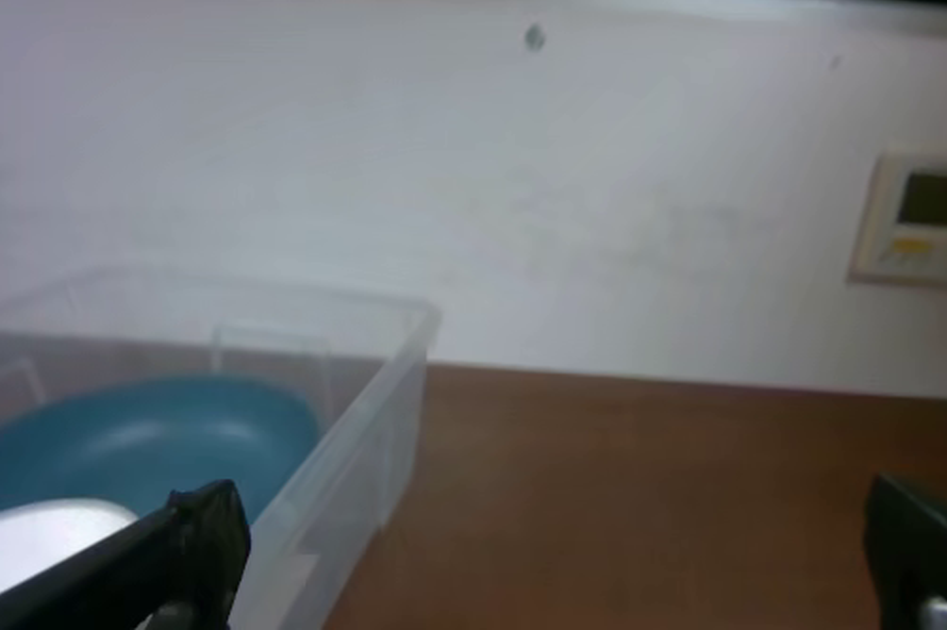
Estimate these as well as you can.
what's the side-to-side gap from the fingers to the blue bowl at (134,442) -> Left by 286mm
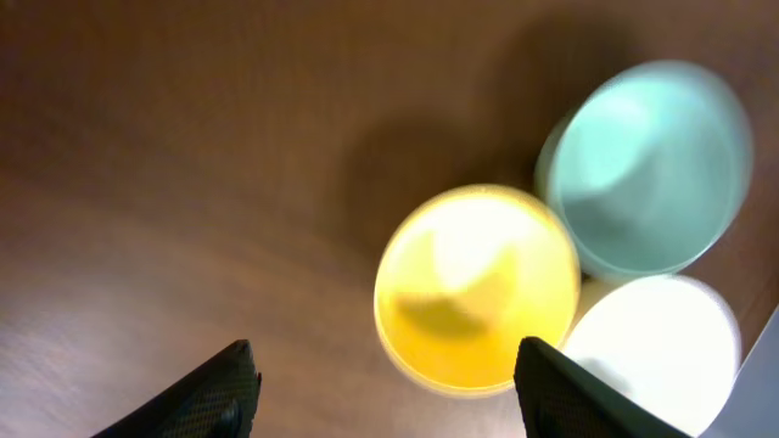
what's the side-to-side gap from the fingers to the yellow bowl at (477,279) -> Right by 62mm
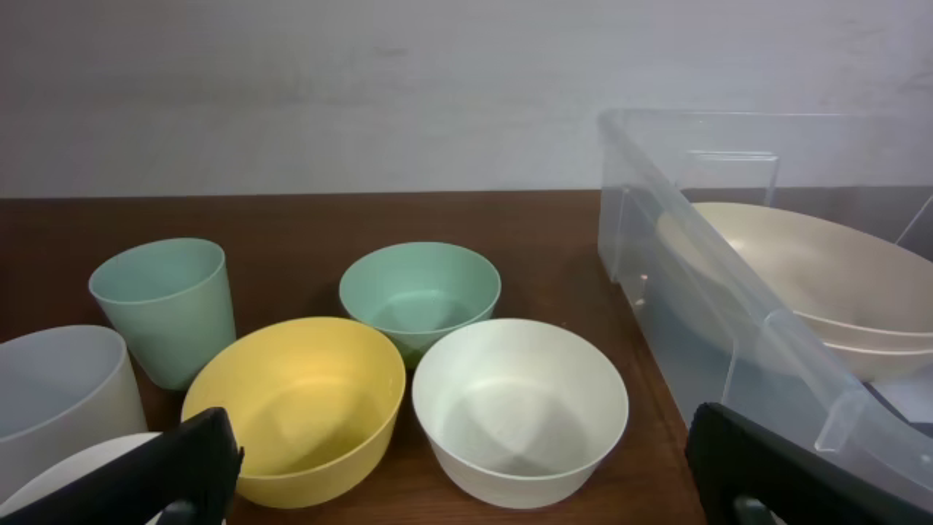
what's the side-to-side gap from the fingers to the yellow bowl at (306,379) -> Left by 109mm
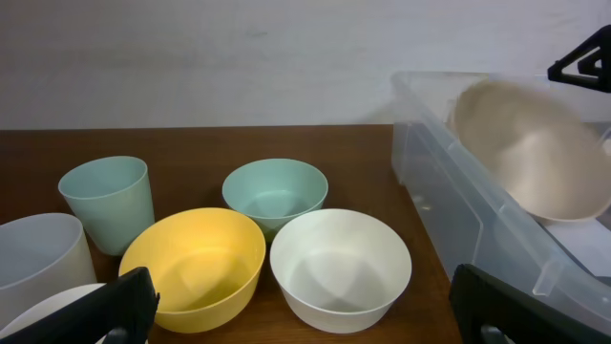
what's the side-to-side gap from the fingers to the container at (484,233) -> Right by 130mm
